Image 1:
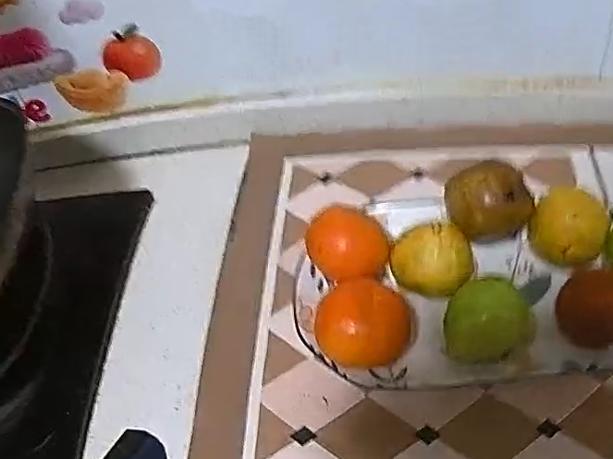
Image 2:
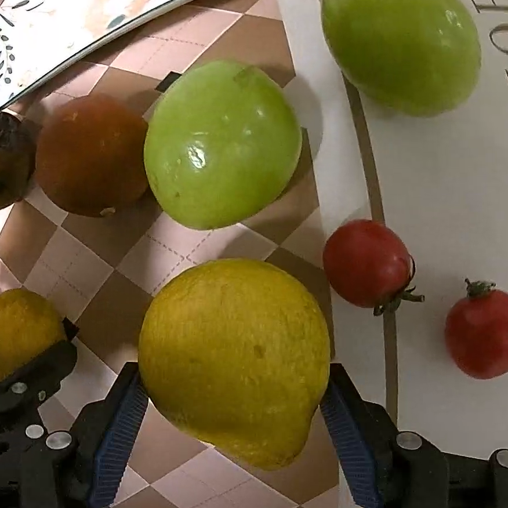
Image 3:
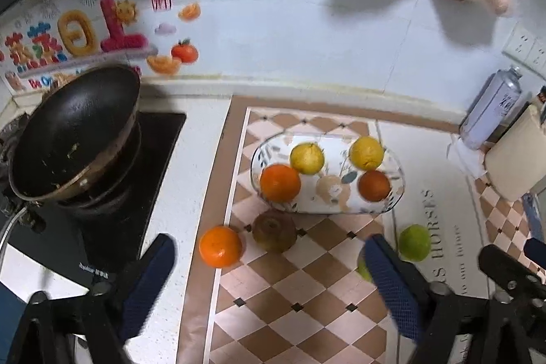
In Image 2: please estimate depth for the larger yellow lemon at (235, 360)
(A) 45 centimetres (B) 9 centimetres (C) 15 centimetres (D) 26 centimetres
(B)

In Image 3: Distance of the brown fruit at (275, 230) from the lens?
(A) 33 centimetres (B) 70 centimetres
(A)

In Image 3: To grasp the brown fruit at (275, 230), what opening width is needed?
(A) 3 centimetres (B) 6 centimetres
(B)

